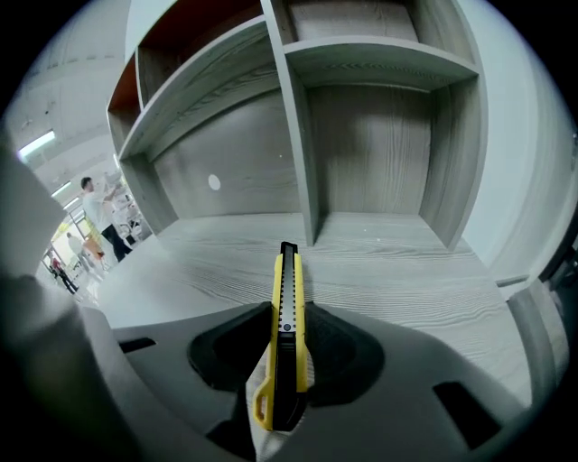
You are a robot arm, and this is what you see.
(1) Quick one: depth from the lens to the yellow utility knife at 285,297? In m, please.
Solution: About 0.110 m.
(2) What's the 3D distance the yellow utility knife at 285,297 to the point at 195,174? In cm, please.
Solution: About 45.6 cm.
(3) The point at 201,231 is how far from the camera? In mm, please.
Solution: About 347 mm.
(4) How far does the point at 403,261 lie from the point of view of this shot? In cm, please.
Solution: About 15.3 cm.
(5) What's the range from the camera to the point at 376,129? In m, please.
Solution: About 0.187 m.
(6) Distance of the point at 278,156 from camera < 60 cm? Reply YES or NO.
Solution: YES.
